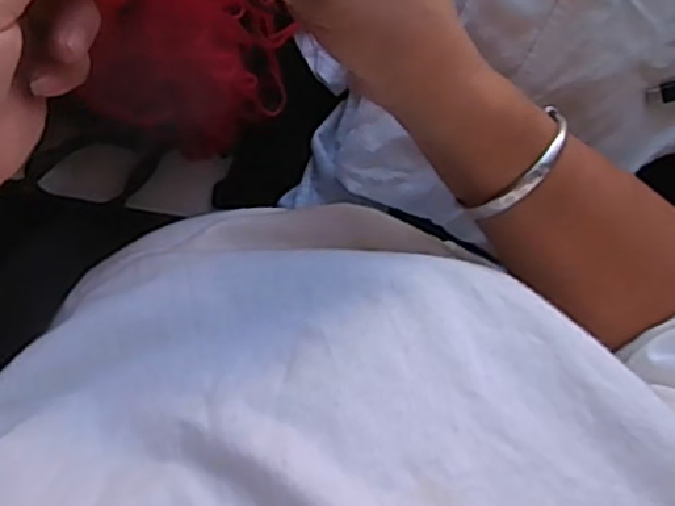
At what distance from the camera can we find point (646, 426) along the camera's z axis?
0.229m

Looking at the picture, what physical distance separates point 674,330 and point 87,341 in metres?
0.245

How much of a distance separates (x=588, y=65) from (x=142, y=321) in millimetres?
248

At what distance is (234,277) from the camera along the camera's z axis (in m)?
0.310

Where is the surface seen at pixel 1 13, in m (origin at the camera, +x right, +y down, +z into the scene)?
(-0.115, -0.083, 0.251)

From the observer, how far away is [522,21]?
1.201 ft

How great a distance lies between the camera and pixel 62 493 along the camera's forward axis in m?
0.249

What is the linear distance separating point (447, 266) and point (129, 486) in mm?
132

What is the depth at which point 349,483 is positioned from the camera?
231 millimetres

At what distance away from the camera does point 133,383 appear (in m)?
0.299

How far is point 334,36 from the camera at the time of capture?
278 mm

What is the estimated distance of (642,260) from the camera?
0.336 metres

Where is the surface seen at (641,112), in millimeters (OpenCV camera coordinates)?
(171, -79, 402)

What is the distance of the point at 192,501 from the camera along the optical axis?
0.806 feet

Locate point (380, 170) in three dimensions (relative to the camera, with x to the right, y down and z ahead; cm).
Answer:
(2.5, -5.0, 43.3)
